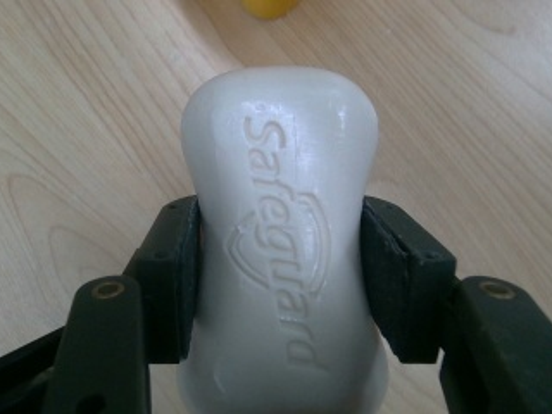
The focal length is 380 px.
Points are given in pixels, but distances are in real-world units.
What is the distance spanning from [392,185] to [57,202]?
0.15m

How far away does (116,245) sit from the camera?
0.15 m

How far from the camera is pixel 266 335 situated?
0.259 feet

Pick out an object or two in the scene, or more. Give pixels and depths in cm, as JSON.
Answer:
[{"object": "white soap bar", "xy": [283, 233], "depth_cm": 8.0}]

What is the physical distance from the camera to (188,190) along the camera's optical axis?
0.16 metres

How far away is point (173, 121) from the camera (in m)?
0.16

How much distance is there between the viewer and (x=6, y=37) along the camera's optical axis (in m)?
0.16

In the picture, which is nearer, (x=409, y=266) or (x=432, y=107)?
(x=409, y=266)

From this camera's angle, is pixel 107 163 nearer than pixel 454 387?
No

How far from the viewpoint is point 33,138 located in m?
0.16

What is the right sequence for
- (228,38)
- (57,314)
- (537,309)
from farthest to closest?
(228,38) > (57,314) > (537,309)

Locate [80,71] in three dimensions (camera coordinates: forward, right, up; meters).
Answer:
(0.163, -0.089, 0.061)

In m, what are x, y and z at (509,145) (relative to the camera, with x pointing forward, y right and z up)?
(0.179, 0.107, 0.028)

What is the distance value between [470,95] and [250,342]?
161mm

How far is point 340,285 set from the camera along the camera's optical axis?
0.08m

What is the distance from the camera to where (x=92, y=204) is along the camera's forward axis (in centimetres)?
15.6

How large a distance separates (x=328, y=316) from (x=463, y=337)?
0.03 meters

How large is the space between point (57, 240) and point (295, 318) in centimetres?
12.2
